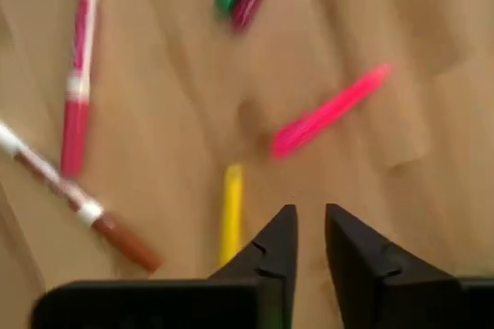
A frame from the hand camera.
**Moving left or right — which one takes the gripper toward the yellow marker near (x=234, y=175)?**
left

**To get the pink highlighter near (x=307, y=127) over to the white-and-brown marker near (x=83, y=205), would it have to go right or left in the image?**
left

